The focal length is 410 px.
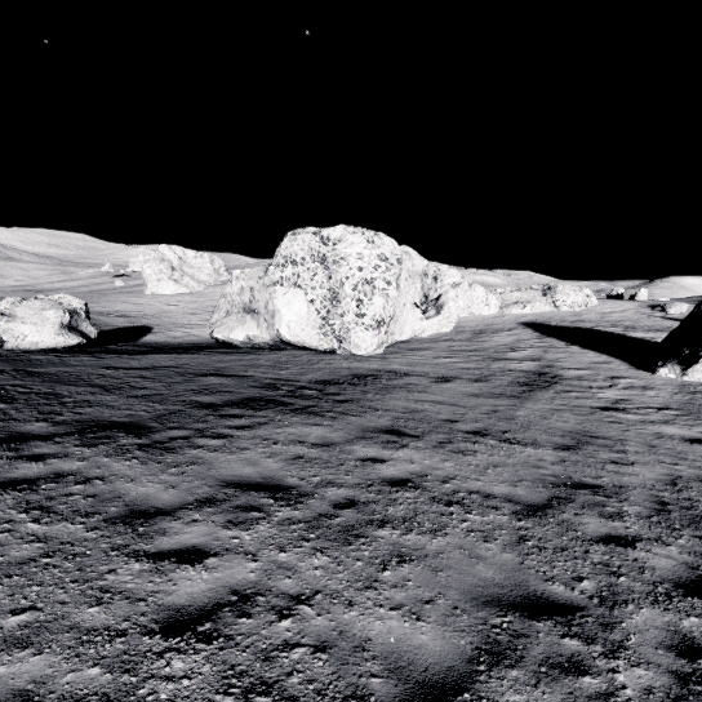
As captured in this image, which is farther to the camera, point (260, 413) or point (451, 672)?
point (260, 413)

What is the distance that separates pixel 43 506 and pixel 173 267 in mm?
68409

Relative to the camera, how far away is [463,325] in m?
37.1

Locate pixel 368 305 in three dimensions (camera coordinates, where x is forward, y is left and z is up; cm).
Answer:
(2284, -98, 249)

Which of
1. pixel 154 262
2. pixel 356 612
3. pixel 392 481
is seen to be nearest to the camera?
pixel 356 612

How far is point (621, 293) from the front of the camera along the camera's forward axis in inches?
1812

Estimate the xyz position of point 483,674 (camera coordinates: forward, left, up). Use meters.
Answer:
(3.39, -1.13, -2.76)

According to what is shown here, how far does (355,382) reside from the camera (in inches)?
628

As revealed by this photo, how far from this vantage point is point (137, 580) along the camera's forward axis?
13.8 ft

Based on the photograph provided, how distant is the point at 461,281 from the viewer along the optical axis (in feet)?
134

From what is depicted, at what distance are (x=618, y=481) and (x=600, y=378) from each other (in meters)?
12.8

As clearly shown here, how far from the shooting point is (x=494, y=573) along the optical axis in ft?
15.7

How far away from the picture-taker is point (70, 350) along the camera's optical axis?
830 inches

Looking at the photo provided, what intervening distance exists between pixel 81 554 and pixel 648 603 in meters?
6.36

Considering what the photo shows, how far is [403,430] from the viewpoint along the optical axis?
10.2m

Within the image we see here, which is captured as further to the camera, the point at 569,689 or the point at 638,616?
the point at 638,616

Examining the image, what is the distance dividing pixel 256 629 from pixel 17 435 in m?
6.92

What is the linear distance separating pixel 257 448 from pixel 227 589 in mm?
4093

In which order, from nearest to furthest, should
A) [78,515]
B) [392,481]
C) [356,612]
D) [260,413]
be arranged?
[356,612], [78,515], [392,481], [260,413]

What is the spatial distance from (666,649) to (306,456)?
578 cm

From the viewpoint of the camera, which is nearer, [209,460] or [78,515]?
[78,515]

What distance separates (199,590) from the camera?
4.11 meters

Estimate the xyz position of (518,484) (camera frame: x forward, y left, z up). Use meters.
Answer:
(7.47, -3.09, -2.48)
